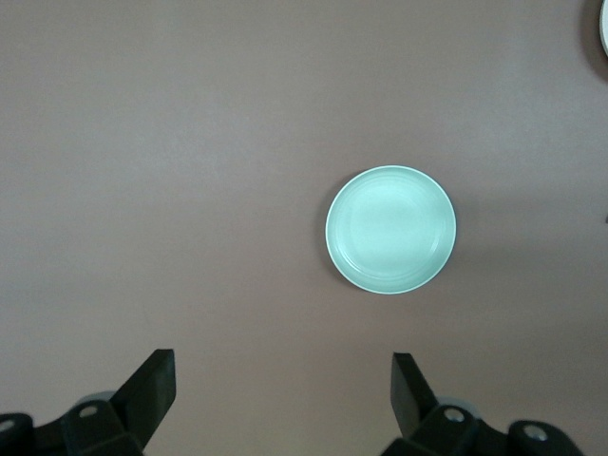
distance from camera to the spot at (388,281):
59.3 cm
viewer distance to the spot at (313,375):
63.2 cm
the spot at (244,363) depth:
63.0 cm
